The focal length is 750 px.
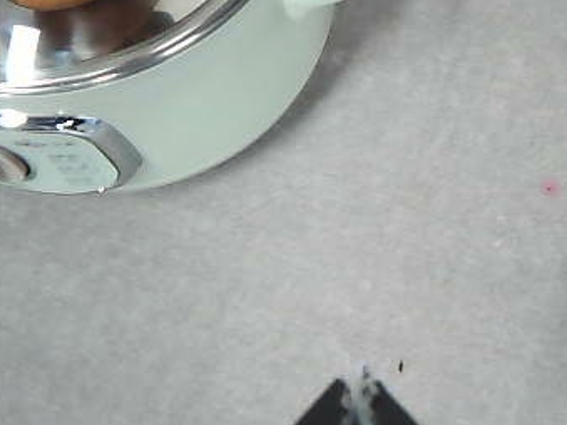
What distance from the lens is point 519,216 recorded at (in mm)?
420

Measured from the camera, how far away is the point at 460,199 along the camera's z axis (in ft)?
1.397

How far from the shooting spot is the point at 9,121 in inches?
12.93

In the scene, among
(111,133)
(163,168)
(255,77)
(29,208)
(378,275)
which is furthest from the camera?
(29,208)

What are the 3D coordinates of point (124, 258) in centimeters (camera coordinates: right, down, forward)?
(-8.8, 2.6, 43.3)

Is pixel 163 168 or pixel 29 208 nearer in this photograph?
pixel 163 168

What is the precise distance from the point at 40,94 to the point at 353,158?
0.187m

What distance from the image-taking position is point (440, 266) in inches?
16.36

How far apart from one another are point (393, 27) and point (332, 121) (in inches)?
2.83

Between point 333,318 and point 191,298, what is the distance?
0.080m

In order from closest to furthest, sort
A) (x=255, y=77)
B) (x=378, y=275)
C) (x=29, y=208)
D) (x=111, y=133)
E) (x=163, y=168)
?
(x=111, y=133) < (x=255, y=77) < (x=163, y=168) < (x=378, y=275) < (x=29, y=208)

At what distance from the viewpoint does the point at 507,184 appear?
0.426 metres

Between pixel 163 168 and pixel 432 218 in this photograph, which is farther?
pixel 432 218

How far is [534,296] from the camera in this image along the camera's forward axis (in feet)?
1.329

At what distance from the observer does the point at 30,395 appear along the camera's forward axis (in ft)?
1.360

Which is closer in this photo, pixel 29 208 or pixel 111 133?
pixel 111 133

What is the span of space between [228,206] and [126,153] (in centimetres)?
8.9

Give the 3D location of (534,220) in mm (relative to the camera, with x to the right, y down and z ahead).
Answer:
(143, 4, 418)

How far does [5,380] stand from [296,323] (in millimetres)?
157

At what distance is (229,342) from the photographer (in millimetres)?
414

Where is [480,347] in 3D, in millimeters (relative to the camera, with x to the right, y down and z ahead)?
(107, 74, 400)

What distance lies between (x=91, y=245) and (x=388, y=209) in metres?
0.169

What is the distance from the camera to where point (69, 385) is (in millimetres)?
414
